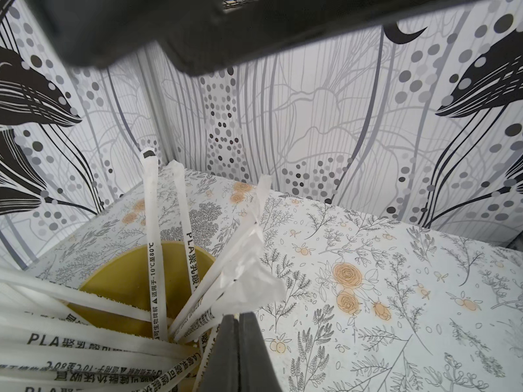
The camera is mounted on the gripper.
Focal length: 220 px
<question>How far are the gripper fingertips from the yellow cup?</question>
<answer>Around 4.7 inches, I'd say.</answer>
